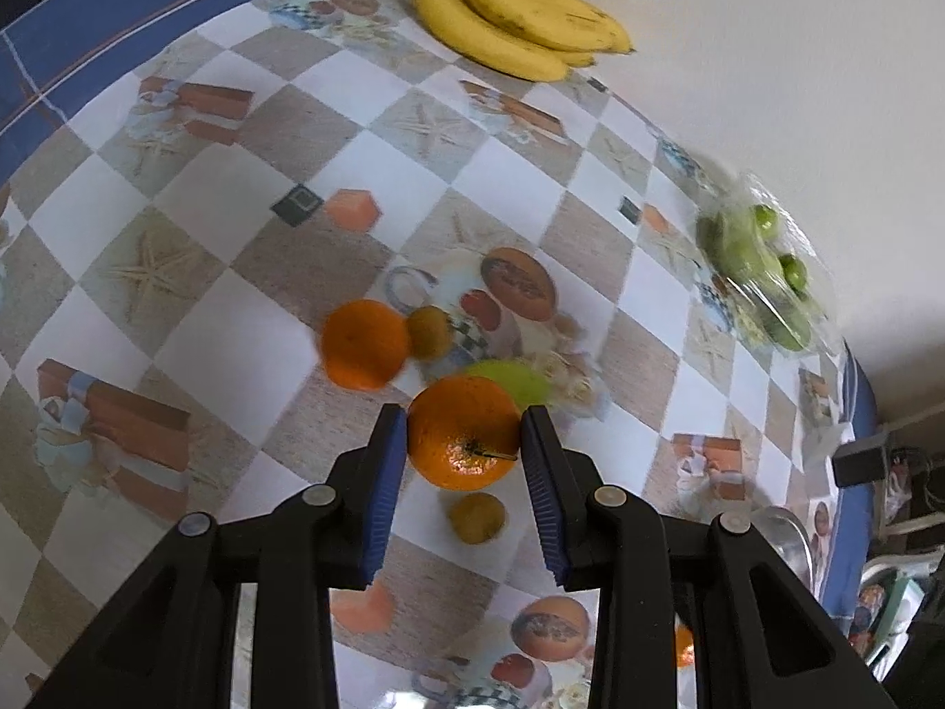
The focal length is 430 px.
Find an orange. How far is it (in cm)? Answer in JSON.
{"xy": [464, 420], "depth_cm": 11.9}
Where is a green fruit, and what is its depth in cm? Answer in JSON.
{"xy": [767, 221], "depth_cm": 34.8}
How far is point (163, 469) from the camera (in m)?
0.144
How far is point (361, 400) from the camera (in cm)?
19.2
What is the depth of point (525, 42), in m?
0.309
